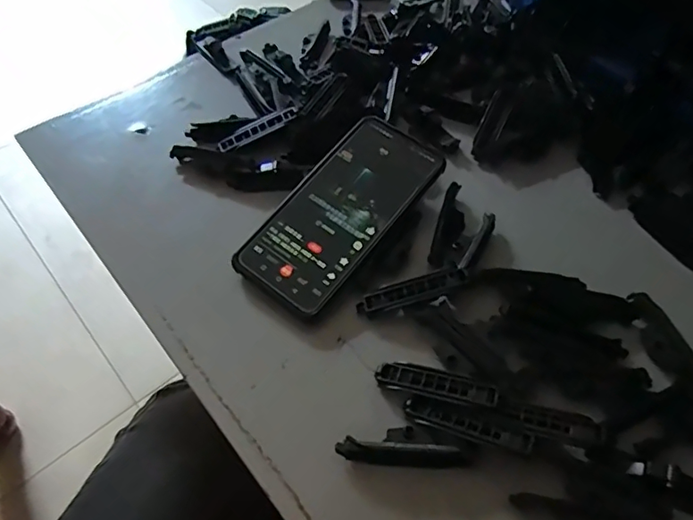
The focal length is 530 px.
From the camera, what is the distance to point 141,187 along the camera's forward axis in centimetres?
44.9

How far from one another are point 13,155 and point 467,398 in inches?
54.81

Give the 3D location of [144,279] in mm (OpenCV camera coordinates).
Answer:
(-148, 14, 385)

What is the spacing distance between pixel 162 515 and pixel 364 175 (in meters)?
0.30

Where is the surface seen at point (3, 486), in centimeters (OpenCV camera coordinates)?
(-54.8, 36.1, 83.9)

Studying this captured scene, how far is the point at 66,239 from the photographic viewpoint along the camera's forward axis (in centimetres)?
114.1

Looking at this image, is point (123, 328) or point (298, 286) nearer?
point (298, 286)

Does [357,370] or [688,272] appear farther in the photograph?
[688,272]

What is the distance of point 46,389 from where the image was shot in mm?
1040

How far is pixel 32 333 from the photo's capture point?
1069 mm

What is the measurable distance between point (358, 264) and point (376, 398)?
96 mm

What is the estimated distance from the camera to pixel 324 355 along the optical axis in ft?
1.17

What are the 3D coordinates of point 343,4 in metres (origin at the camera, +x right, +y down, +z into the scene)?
(-0.004, -0.306, 0.630)

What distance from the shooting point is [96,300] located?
109.5 cm

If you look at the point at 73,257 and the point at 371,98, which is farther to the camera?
the point at 73,257

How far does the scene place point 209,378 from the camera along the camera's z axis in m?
0.34

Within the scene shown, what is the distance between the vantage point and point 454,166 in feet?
1.48

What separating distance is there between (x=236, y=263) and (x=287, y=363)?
85mm

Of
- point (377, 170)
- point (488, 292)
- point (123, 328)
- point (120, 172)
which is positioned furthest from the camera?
point (123, 328)

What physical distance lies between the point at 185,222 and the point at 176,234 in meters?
0.01

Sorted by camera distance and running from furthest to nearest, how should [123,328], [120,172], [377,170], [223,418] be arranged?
[123,328], [120,172], [377,170], [223,418]

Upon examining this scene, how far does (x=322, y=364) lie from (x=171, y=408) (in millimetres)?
185

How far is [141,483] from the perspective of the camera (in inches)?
16.10
